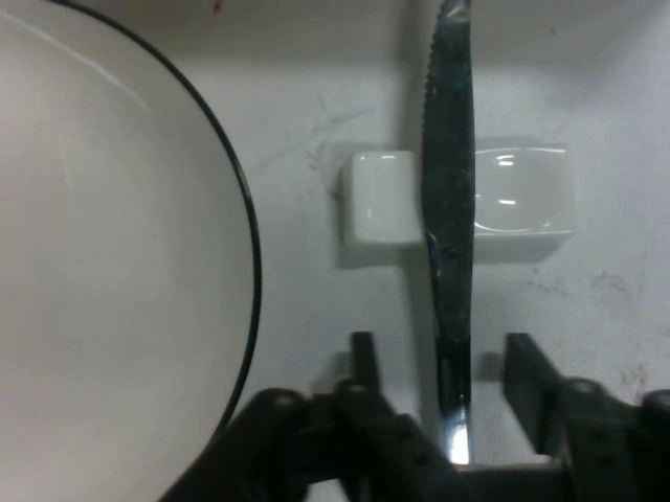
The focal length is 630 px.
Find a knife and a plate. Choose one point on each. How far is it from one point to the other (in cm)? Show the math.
Knife: pixel (449, 210), depth: about 19.6 cm
Plate: pixel (105, 261), depth: about 20.5 cm
Gap across the image: about 11.1 cm
Depth gap = 20.5 - 19.6 = 0.9 cm
Distance = sqrt(gap across the image^2 + depth gap^2) = sqrt(11.1^2 + 0.9^2) = 11.1 cm
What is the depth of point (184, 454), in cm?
18.9
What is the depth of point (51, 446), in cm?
19.6
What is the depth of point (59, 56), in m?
0.21
